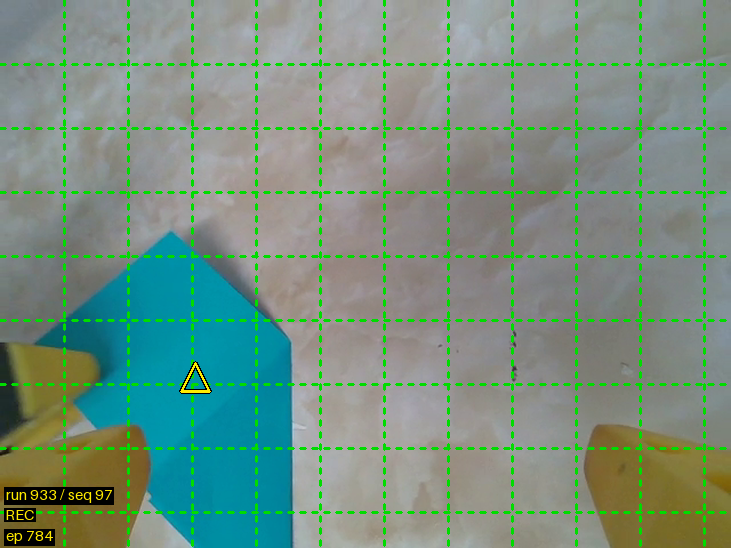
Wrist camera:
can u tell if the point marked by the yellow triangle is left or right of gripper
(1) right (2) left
(2)
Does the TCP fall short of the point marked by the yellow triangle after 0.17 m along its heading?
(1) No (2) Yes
(1)
